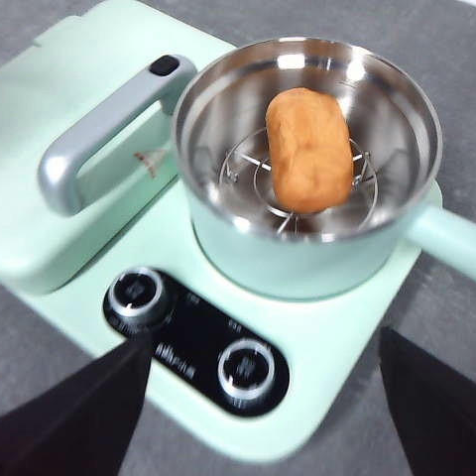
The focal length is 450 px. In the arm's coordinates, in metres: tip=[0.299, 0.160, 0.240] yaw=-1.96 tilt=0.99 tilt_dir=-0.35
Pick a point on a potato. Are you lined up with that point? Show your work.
Potato: at (307, 131)
Where the gripper would land, going straight down: (275, 451)
Error right in the image: about 0.021 m
Error up in the image: about 0.156 m
Image right, in the arm's axes = (cos(yaw), sin(yaw)) = (cos(-1.96), sin(-1.96)) = (-0.379, -0.925)
Image up, in the arm's axes = (-sin(yaw), cos(yaw)) = (0.925, -0.379)
Move = error right * image right + error up * image up = 0.021 * (-0.379, -0.925) + 0.156 * (0.925, -0.379) = (0.136, -0.079) m
New position = tip + move = (0.299, 0.160) + (0.136, -0.079) = (0.435, 0.081) m
Distance to move = sqrt(0.136^2 + (-0.079)^2) = 0.157 m
Lined up (within 0.02 m)? 0.157 >= 0.02, so no
